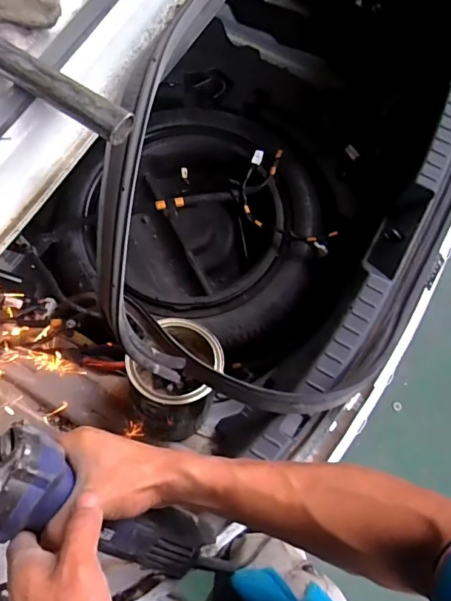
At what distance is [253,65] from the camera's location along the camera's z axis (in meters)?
1.09

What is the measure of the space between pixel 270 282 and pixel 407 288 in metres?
0.29

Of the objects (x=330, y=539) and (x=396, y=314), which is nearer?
(x=330, y=539)

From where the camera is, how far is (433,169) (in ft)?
2.44

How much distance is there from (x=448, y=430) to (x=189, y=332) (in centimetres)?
98.4

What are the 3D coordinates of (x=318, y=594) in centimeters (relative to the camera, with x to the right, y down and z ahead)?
(10.3, 32.4, 50.7)

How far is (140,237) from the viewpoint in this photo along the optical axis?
3.451 feet

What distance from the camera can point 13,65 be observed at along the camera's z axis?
1.048 feet

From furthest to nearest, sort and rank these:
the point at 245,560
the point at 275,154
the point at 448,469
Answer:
the point at 448,469, the point at 275,154, the point at 245,560

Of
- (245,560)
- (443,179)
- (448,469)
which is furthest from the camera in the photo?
(448,469)

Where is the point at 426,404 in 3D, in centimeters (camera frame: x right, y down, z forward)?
(62.6, 32.4, 143.3)

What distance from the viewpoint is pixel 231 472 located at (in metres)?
0.37

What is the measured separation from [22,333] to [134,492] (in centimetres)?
64.2

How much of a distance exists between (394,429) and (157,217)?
0.93 meters

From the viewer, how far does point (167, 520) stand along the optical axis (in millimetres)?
415

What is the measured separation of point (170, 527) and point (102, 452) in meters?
0.10

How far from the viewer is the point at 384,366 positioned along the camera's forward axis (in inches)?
33.85

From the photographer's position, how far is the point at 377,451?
53.55 inches

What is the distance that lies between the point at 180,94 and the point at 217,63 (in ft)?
0.45

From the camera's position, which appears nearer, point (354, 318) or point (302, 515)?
point (302, 515)

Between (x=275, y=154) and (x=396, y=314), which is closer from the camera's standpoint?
(x=396, y=314)

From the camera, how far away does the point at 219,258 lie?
1040 millimetres

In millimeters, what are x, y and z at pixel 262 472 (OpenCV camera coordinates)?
(30, 141, 375)
